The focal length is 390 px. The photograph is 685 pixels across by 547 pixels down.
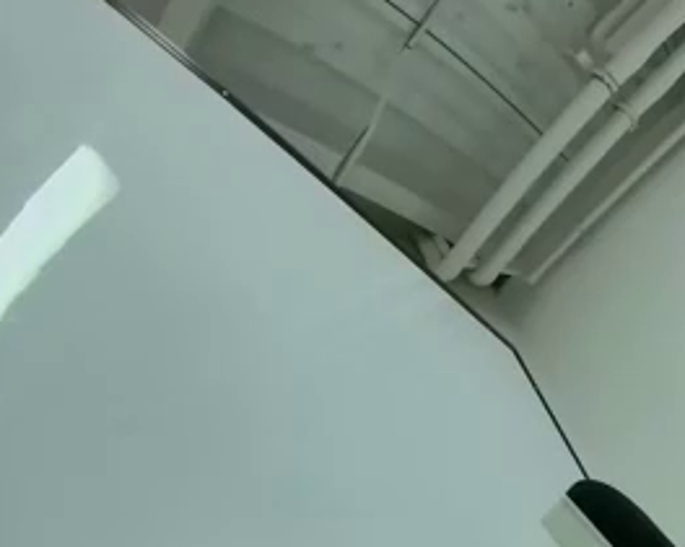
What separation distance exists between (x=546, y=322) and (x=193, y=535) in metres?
1.770

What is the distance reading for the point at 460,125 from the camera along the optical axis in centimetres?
160.9

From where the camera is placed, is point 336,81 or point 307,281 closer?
point 307,281

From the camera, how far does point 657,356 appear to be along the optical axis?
1.083 meters

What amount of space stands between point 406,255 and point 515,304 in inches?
59.33

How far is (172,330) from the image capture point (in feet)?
0.564

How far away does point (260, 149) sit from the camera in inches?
14.22

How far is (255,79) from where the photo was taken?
144.3 cm

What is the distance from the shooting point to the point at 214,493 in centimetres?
13.1

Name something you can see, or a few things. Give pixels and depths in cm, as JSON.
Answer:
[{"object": "eraser", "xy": [608, 519], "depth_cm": 11.6}]

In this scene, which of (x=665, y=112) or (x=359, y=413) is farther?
(x=665, y=112)

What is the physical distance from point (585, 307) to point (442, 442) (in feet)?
4.946

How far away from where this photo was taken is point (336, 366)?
0.238 metres

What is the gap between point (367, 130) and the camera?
143.5 cm

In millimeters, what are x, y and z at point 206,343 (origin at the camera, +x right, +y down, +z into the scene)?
(-60, 28, 180)

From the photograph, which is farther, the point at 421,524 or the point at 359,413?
the point at 359,413

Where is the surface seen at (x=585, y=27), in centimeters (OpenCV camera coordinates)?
(83.7, -106.6, 134.4)

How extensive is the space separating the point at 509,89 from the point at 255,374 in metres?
1.695
